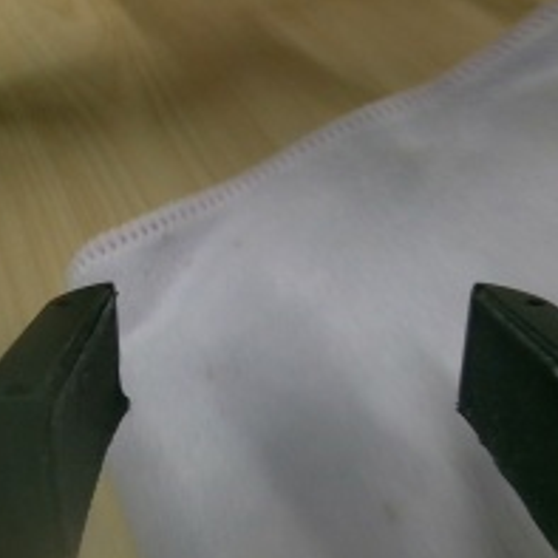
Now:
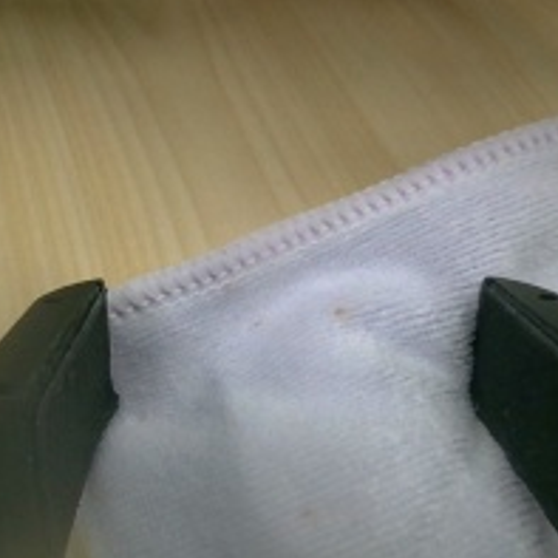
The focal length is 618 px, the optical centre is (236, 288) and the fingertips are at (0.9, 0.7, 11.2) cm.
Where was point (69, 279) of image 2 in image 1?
[81, 284]
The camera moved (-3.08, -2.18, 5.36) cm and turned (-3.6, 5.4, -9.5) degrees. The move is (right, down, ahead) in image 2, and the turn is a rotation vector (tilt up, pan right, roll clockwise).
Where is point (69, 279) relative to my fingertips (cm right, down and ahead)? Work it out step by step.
Match in image 1: (81, 284)
Lens distortion: small
With the camera's turn undone = (81, 284) rotated by (3.6, -5.4, 9.5) degrees = (23, 213)
Shift in y = 213 − 279 = -66 px
Pixels from centre = 213 − 288 = -75 px
Depth = (focal length × move down − pixels from centre × move ahead) ÷ shift = (618 × (-2.18) − (-75) × 5.36) ÷ (-66) = (-1347.24 − (-402)) ÷ (-66) = -945.24 ÷ (-66) = 14.3 cm
Right of the camera = (x − centre x) × depth ÷ focal length = (69 − 236) × 14.3 ÷ 618 = -3.9 cm
Down from the camera = (y − centre y) × depth ÷ focal length = (279 − 288) × 14.3 ÷ 618 = -0.2 cm
From the fingertips = (right, down, depth) − fingertips = (-3.9, -0.2, 14.3) − (0.9, 0.7, 11.2) = (-4.8, -0.9, 3.1) cm
Would the fingertips close on that exact spot? no
